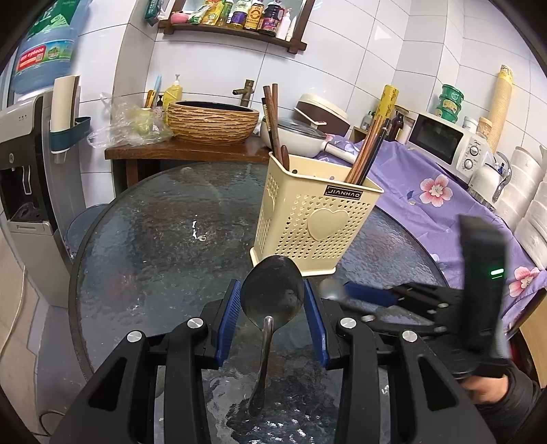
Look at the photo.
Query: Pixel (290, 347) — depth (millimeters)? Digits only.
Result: 213
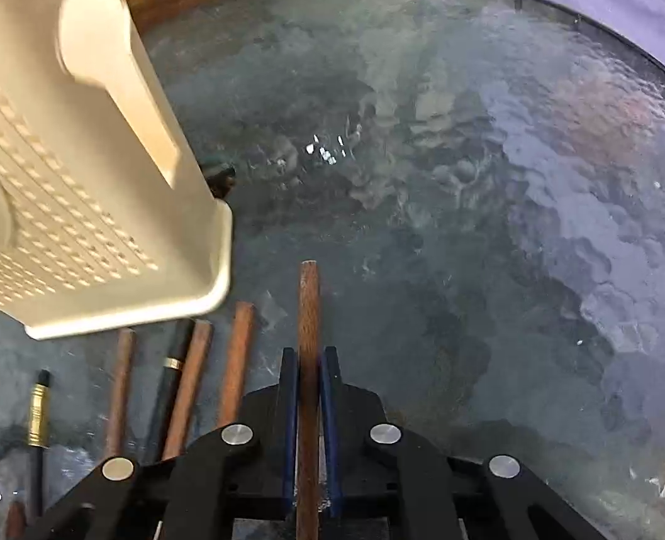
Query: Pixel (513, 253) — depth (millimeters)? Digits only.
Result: 170
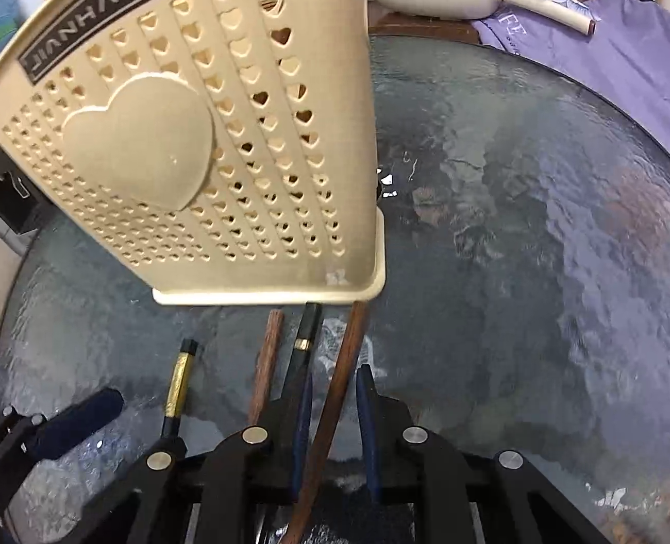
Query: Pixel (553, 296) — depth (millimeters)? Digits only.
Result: 146
